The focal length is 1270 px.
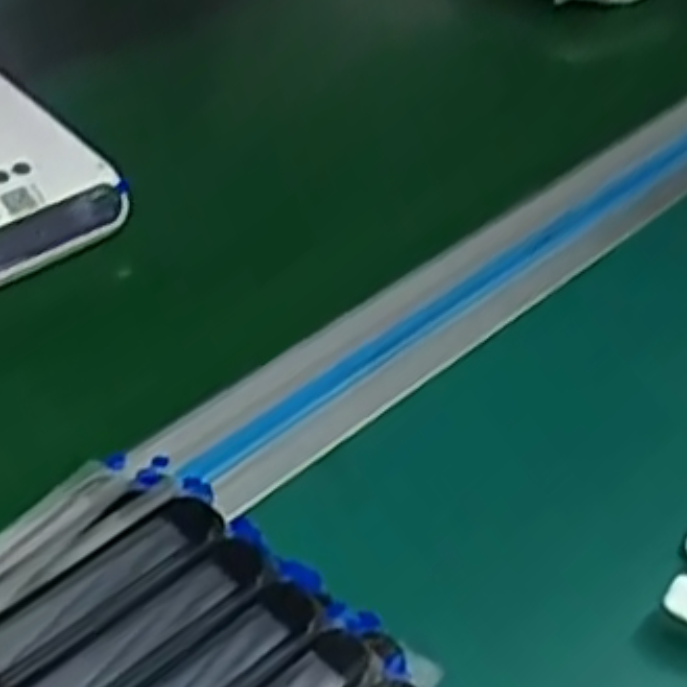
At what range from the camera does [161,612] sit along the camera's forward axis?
314 mm

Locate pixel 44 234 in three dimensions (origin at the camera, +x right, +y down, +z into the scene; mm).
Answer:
(-107, -39, 450)

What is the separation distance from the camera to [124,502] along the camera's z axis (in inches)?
13.61

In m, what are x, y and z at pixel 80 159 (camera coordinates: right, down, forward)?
(-0.097, -0.068, 0.466)

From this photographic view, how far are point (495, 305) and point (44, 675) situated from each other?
0.214 meters

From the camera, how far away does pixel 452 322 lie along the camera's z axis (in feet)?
1.455

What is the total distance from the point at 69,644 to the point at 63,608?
0.011m

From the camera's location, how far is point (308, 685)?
302 millimetres

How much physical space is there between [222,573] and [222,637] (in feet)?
0.062

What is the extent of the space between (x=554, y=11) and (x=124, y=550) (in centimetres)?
38.4

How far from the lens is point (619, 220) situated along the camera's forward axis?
0.469m

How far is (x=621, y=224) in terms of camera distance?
18.55 inches

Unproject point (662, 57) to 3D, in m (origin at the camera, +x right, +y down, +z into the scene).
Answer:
(0.157, -0.141, 0.629)

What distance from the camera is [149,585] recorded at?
0.320 meters

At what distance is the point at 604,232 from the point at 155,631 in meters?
0.239

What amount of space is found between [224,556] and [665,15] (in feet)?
1.389

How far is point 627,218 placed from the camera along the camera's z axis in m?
0.473

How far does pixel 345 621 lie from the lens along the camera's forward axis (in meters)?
0.315
